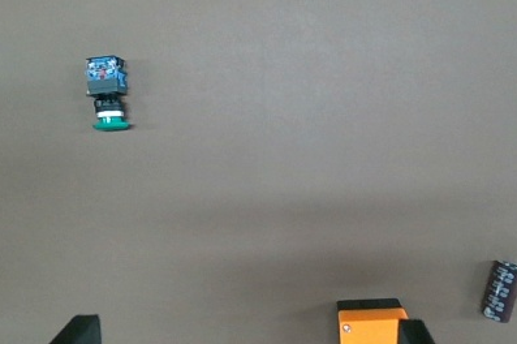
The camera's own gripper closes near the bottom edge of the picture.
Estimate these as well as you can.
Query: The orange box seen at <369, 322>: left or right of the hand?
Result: Right.
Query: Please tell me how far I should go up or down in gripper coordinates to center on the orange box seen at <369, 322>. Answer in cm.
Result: 16 cm down.
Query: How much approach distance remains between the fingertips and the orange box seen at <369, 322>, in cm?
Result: Roughly 34 cm.
